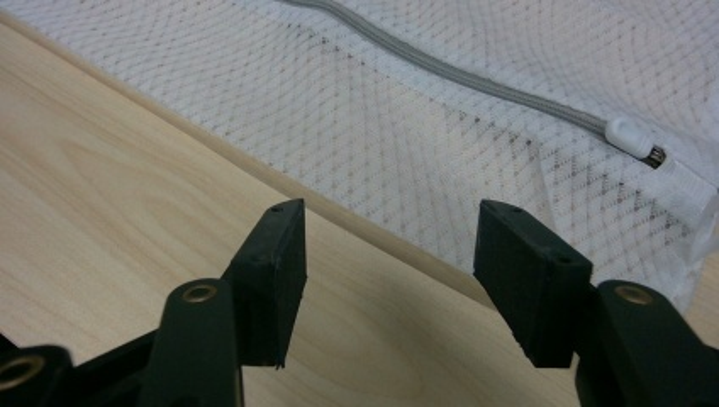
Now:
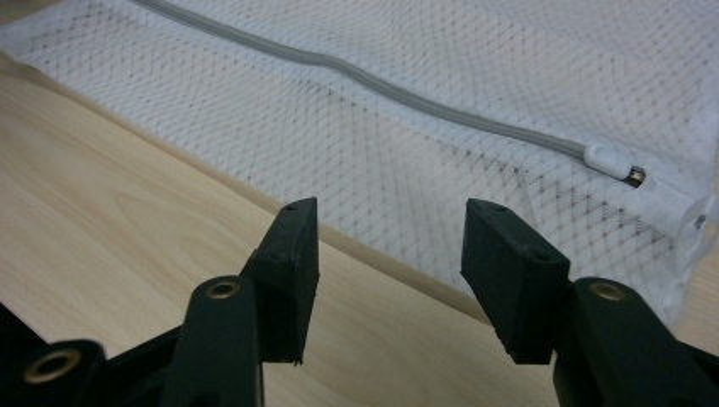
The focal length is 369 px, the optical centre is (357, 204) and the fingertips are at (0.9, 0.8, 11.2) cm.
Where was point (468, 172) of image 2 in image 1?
[476, 141]
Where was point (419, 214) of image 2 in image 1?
[421, 185]
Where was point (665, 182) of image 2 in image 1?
[684, 164]
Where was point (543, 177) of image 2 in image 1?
[558, 151]
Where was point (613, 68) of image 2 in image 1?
[633, 37]
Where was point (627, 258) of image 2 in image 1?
[641, 243]
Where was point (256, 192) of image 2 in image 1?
[236, 150]
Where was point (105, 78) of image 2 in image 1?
[49, 2]
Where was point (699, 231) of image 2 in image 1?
[712, 218]
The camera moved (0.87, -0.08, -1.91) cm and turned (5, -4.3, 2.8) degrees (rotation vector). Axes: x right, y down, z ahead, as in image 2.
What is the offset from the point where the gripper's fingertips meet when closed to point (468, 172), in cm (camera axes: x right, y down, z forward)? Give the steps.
Match in image 1: (476, 141)
Lens distortion: small
Without the rotation = (476, 141) rotated by (-5, 4.3, -2.8) degrees = (503, 166)
Shift in x = 503 - 468 = 35 px
Pixels from centre = 503 - 357 = 146 px
Depth = (focal length × move right - pixels from centre × move ahead) / shift = (369 × 0.87 - 146 × (-1.91)) / 35 = (321.03 - (-278.86)) / 35 = 599.89 / 35 = 17.1 cm
Right of the camera = (x - centre x) × depth / focal length = (468 - 357) × 17.1 / 369 = 5.1 cm
Down from the camera = (y - centre y) × depth / focal length = (172 - 204) × 17.1 / 369 = -1.5 cm
Offset = (right, down, depth) - fingertips = (5.1, -1.5, 17.1) - (0.9, 0.8, 11.2) = (4.2, -2.3, 5.9) cm
Between the fingers? no
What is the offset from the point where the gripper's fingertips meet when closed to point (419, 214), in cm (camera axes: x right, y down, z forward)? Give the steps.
Match in image 1: (421, 185)
Lens distortion: small
Without the rotation = (421, 185) rotated by (-5, 4.3, -2.8) degrees = (450, 213)
Shift in x = 450 - 419 = 31 px
Pixels from centre = 450 - 357 = 93 px
Depth = (focal length × move right - pixels from centre × move ahead) / shift = (369 × 0.87 - 93 × (-1.91)) / 31 = (321.03 - (-177.63)) / 31 = 498.66 / 31 = 16.1 cm
Right of the camera = (x - centre x) × depth / focal length = (419 - 357) × 16.1 / 369 = 2.7 cm
Down from the camera = (y - centre y) × depth / focal length = (214 - 204) × 16.1 / 369 = 0.4 cm
Offset = (right, down, depth) - fingertips = (2.7, 0.4, 16.1) - (0.9, 0.8, 11.2) = (1.8, -0.4, 4.9) cm
Between the fingers? no
